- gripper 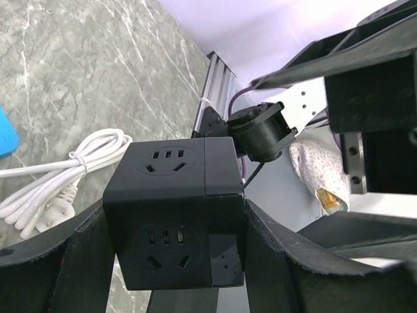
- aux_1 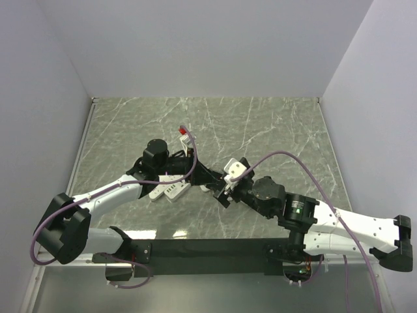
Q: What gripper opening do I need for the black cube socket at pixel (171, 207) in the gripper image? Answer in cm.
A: 5.7
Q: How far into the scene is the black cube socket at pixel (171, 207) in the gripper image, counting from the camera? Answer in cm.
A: 11.7
